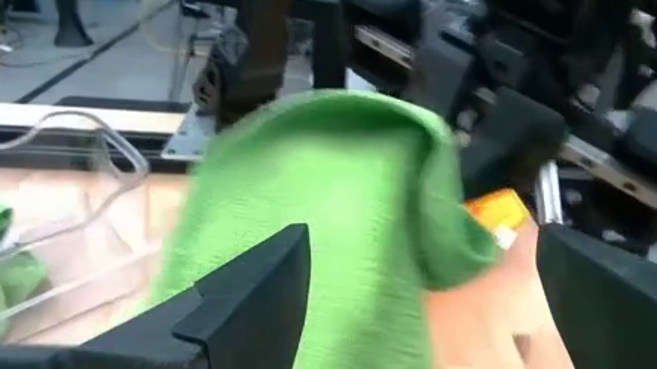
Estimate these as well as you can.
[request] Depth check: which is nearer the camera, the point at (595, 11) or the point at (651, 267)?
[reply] The point at (651, 267), I think.
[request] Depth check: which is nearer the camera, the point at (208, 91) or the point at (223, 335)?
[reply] The point at (223, 335), I think.
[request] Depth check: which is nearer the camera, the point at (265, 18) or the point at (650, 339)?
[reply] The point at (650, 339), I think.
